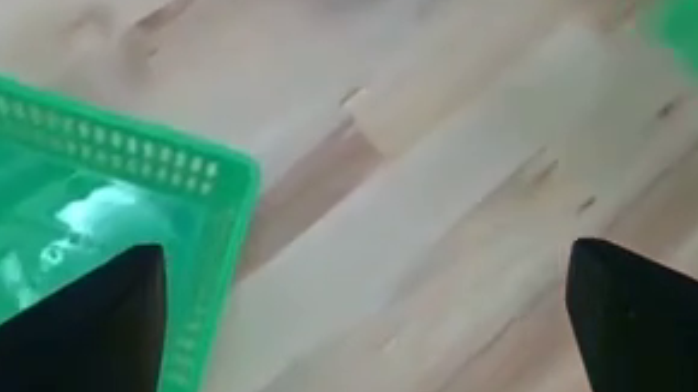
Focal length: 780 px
Q: Depth to pixel <653, 280>, please. (Unit: centimeters) Format: JSON
A: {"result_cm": 9.3}
Q: How far is pixel <239, 316> away from pixel <653, 280>, in centimeters? Format: JSON
A: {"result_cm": 28.8}
Q: What is the distance between the camera and pixel <239, 316>, in centimeters? Format: JSON
A: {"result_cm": 36.4}
Q: Less than 20 centimetres from the camera: is that where pixel <371, 364> is? Format: JSON
A: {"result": false}
